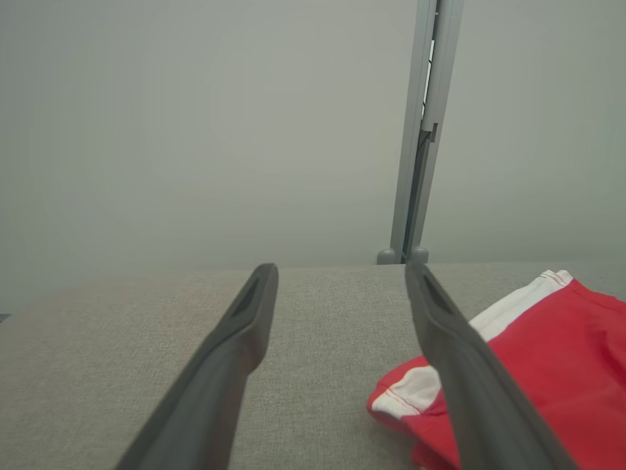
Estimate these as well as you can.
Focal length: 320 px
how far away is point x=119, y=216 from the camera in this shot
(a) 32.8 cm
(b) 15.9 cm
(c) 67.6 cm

c

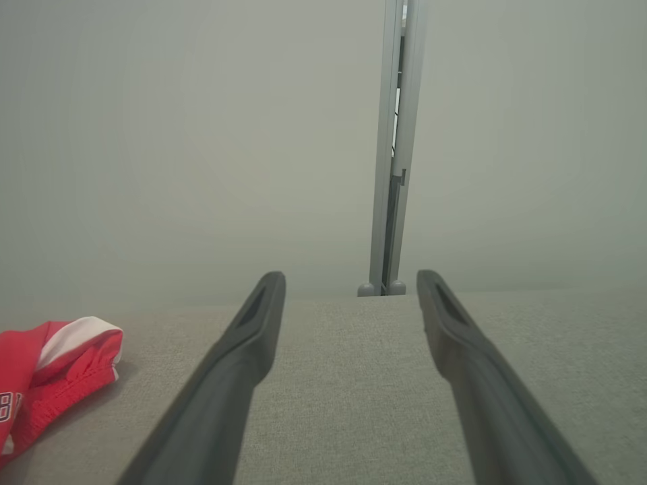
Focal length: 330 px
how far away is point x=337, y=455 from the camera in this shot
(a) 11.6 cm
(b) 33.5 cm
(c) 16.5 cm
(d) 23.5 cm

d

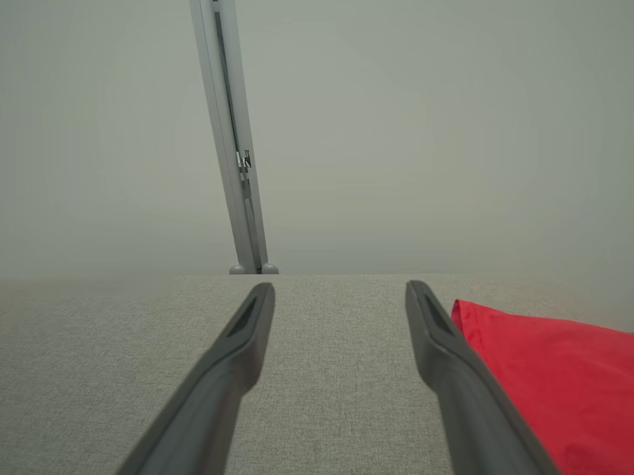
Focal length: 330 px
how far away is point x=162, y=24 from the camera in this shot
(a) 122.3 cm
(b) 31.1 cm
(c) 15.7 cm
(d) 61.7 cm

d

